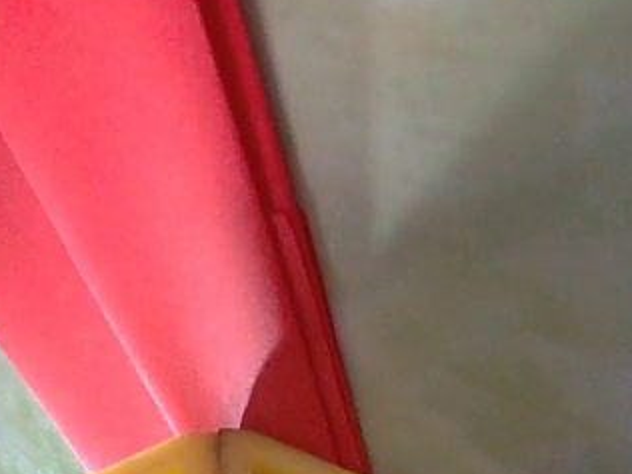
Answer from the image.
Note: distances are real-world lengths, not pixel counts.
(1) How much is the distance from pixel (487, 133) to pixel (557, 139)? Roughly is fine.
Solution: Estimated: 6mm.
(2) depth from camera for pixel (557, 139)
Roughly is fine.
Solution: Depth: 59mm.
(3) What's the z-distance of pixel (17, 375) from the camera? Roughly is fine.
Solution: Looks like 135mm.
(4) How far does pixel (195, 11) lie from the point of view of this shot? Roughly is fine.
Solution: Maybe 72mm.
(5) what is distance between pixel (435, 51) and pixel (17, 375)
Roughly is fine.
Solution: They're about 103mm apart.
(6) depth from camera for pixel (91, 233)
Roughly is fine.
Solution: About 96mm from the camera.
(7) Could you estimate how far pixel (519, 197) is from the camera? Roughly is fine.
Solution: About 63mm from the camera.
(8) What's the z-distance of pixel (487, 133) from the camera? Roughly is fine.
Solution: 63mm or so.
